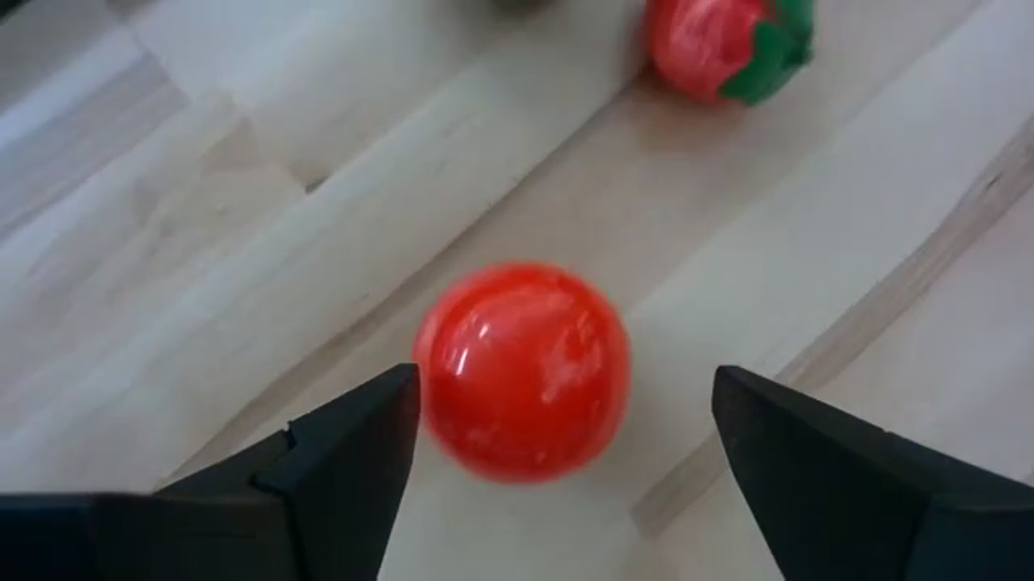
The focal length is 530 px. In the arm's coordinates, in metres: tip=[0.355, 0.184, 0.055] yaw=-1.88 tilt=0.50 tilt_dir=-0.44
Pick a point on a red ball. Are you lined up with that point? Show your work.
Red ball: at (521, 372)
Going straight down, the gripper lands at: (569, 386)
Offset right in the picture ≈ -0.010 m
Offset up in the picture ≈ 0.003 m
Picture right, in the arm's axes = (cos(yaw), sin(yaw)) = (cos(-1.88), sin(-1.88)) = (-0.304, -0.953)
Picture up, in the arm's axes = (-sin(yaw), cos(yaw)) = (0.953, -0.304)
Move = offset right × picture right + offset up × picture up = -0.010 × (-0.304, -0.953) + 0.003 × (0.953, -0.304) = (0.006, 0.009) m
Target = tip + move = (0.355, 0.184) + (0.006, 0.009) = (0.361, 0.193) m
Length of the move = √(0.006² + 0.009²) = 0.011 m
Lined up (within 0.02 m)? 0.011 < 0.02, so yes
